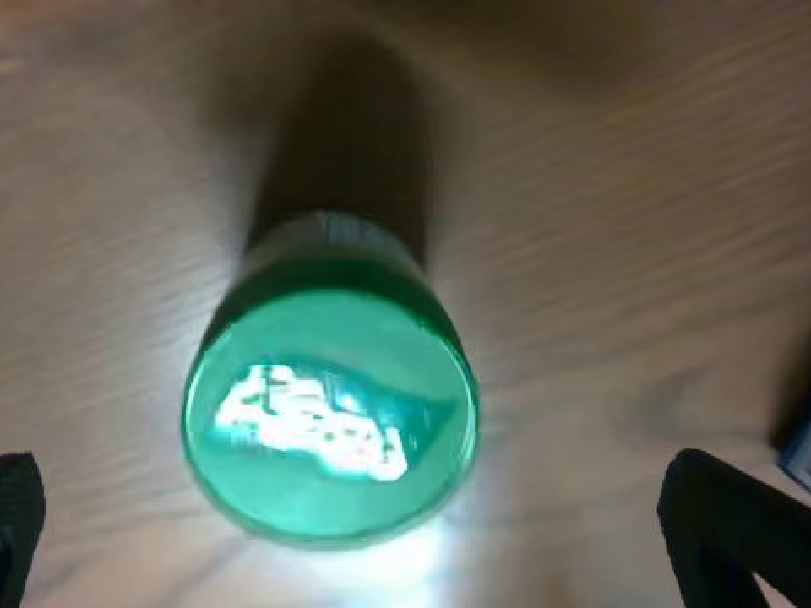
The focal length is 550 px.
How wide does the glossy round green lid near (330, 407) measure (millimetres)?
64 mm
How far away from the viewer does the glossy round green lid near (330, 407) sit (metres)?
0.12 m
